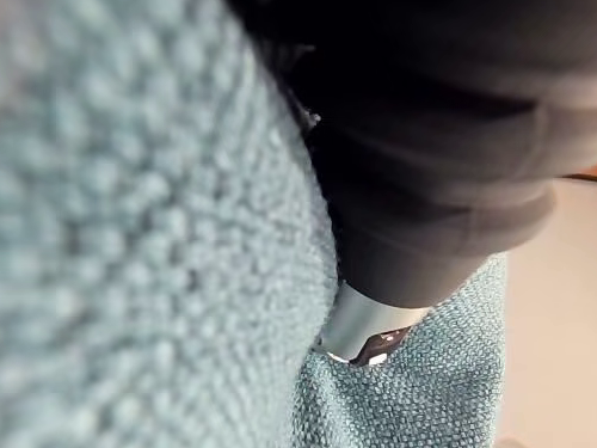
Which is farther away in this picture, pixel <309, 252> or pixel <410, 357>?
pixel <410, 357>
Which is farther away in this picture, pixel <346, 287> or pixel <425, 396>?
pixel <425, 396>
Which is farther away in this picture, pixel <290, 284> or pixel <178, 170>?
pixel <290, 284>
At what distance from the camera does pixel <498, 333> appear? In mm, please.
119
